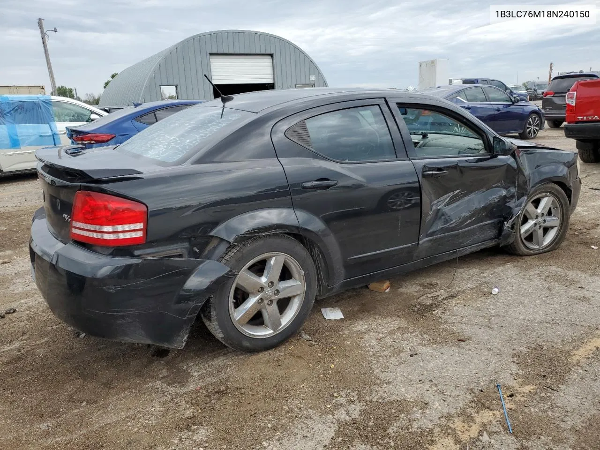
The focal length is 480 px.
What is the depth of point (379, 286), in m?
3.824
